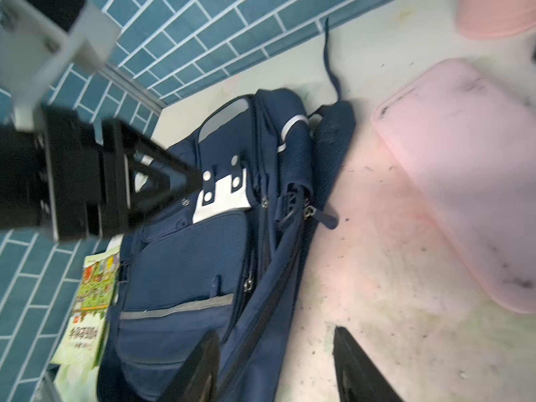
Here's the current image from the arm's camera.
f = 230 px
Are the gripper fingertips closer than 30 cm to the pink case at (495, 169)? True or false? True.
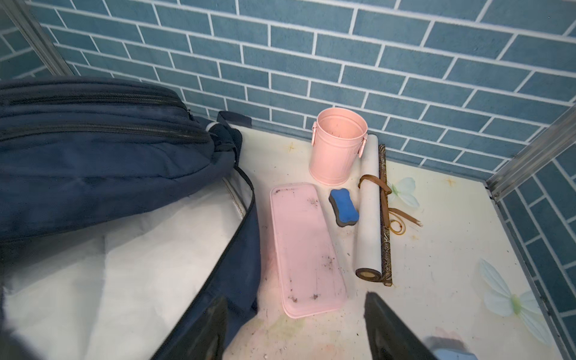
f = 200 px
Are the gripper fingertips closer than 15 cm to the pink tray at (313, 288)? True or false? False.
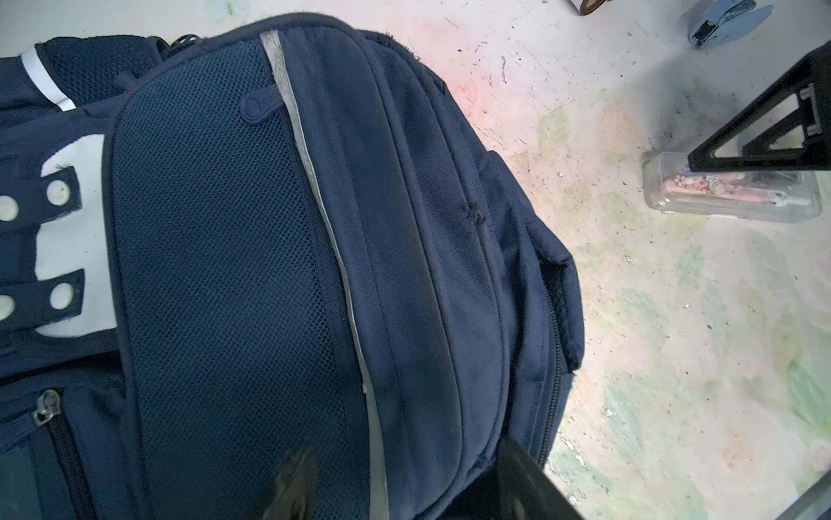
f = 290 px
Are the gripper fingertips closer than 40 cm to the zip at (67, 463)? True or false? True.
